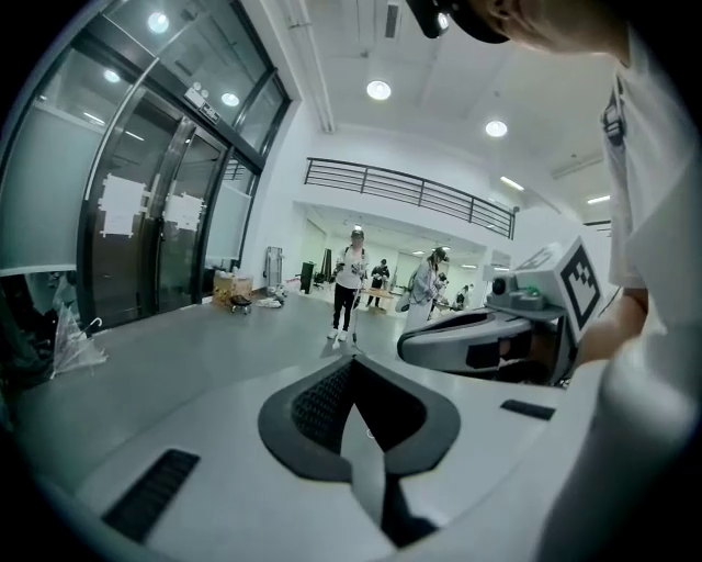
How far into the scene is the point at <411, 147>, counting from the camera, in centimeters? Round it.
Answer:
About 387 centimeters.
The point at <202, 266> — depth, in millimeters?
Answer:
About 2046 millimeters.
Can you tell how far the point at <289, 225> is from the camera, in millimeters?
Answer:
About 4208 millimeters.
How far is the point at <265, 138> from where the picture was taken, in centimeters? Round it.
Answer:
About 271 centimeters.
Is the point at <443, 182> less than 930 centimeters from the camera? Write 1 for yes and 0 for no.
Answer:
1
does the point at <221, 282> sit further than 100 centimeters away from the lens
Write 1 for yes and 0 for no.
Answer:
1
